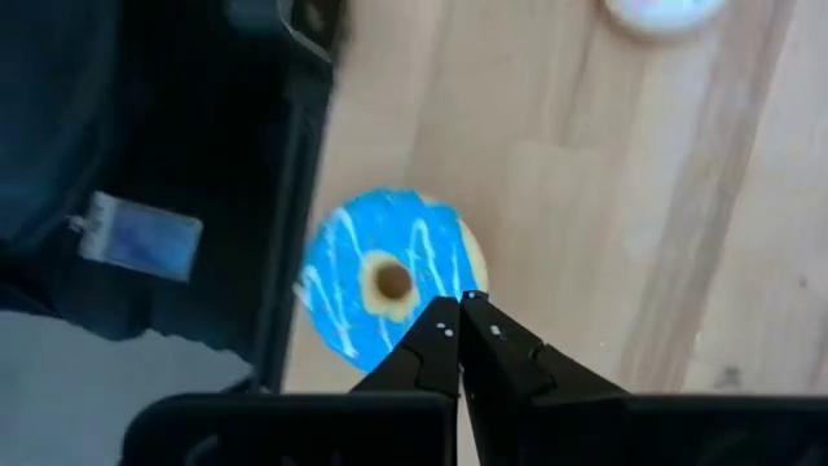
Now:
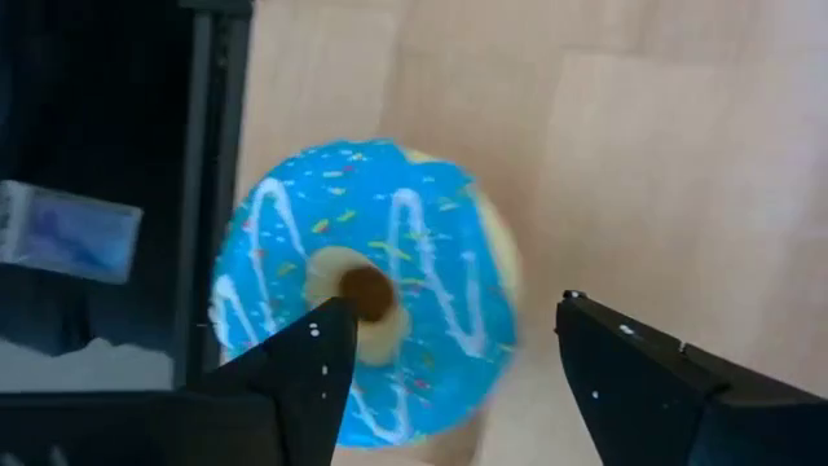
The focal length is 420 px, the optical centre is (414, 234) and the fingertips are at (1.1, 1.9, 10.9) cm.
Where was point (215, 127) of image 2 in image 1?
[300, 172]
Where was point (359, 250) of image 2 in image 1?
[392, 253]
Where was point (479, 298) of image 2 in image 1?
[459, 283]
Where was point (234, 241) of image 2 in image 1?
[319, 245]
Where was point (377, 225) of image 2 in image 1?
[403, 239]
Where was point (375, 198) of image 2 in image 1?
[404, 224]
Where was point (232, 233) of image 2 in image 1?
[317, 240]
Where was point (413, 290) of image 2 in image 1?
[422, 277]
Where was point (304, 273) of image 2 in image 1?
[359, 266]
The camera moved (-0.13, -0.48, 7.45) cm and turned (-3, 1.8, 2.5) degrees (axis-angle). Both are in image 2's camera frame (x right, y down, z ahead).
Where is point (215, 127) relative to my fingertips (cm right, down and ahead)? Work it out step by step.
Match in image 1: (300, 172)
Lens distortion: small
Without the rotation = (300, 172) rotated by (3, -1.8, -2.5) degrees = (281, 154)
Shift in x = 281 - 215 = 66 px
Pixels from centre = 281 - 414 = -133 px
Depth = (focal length · move right - pixels from centre · move ahead) / shift = (420 · (-0.13) - (-133) · 7.45) / 66 = (-54.6 - (-990.85)) / 66 = 936.25 / 66 = 14.2 cm
Right of the camera = (x - centre x) · depth / focal length = (215 - 414) · 14.2 / 420 = -6.7 cm
Down from the camera = (y - centre y) · depth / focal length = (127 - 234) · 14.2 / 420 = -3.6 cm
From the fingertips = (right, down, depth) - fingertips = (-6.7, -3.6, 14.2) - (1.1, 1.9, 10.9) = (-7.8, -5.5, 3.3) cm
If I closed now, would that point be between the fingertips? no
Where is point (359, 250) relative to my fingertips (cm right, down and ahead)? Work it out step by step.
Match in image 1: (392, 253)
Lens distortion: small
Without the rotation = (392, 253) rotated by (3, -1.8, -2.5) degrees = (379, 232)
Shift in x = 379 - 359 = 20 px
Pixels from centre = 379 - 414 = -35 px
Depth = (focal length · move right - pixels from centre · move ahead) / shift = (420 · (-0.13) - (-35) · 7.45) / 20 = (-54.6 - (-260.75)) / 20 = 206.15 / 20 = 10.3 cm
Right of the camera = (x - centre x) · depth / focal length = (359 - 414) · 10.3 / 420 = -1.3 cm
Down from the camera = (y - centre y) · depth / focal length = (250 - 234) · 10.3 / 420 = 0.4 cm
From the fingertips = (right, down, depth) - fingertips = (-1.3, 0.4, 10.3) - (1.1, 1.9, 10.9) = (-2.4, -1.5, -0.6) cm
If I closed now, would that point be between the fingertips? maybe
